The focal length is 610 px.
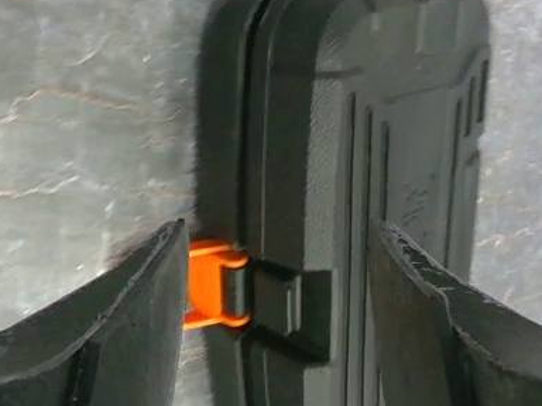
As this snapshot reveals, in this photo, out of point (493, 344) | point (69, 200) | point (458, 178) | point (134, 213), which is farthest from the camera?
point (458, 178)

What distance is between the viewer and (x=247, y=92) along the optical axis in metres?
0.230

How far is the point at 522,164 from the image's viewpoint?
519mm

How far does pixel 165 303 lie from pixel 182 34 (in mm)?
154

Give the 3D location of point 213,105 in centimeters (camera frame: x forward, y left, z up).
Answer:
(24.8, 2.3, 4.0)

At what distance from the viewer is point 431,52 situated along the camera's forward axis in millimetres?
252

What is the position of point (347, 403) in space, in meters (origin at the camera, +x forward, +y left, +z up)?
(0.271, -0.034, -0.087)

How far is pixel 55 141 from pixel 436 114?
162 mm

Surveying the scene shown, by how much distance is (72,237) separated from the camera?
0.233 m

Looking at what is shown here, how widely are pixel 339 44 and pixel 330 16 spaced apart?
0.010 meters

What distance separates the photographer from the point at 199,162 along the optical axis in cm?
26.3

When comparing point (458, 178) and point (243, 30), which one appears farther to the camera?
point (458, 178)

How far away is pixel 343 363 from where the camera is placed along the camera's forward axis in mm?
257

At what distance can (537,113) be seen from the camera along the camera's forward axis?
1.695ft

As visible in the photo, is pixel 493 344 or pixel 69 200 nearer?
pixel 493 344

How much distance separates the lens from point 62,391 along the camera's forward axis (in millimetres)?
66

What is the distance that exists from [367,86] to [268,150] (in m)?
0.044

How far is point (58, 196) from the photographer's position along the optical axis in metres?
0.225

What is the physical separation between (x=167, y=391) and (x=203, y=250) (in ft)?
0.449

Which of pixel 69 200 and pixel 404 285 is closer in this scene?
pixel 404 285

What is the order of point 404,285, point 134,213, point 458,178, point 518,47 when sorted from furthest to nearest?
point 518,47 > point 458,178 > point 134,213 > point 404,285

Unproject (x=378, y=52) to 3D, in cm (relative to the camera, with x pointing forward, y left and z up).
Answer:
(22.7, -4.1, 5.7)

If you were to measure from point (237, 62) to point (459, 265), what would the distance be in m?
0.173
